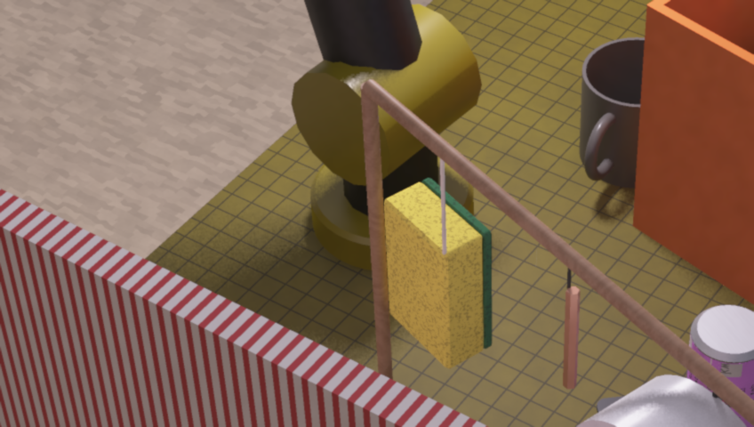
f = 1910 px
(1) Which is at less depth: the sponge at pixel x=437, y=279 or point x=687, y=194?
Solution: The sponge at pixel x=437, y=279
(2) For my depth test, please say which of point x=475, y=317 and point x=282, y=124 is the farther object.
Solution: Point x=282, y=124
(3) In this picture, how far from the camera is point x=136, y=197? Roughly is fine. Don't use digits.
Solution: Two hundred fifty-four centimetres
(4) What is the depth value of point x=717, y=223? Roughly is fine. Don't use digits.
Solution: One hundred forty-six centimetres
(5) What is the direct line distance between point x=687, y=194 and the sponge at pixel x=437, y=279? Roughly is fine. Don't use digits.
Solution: Forty-one centimetres
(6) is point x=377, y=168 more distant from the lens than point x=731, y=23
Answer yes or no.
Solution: No
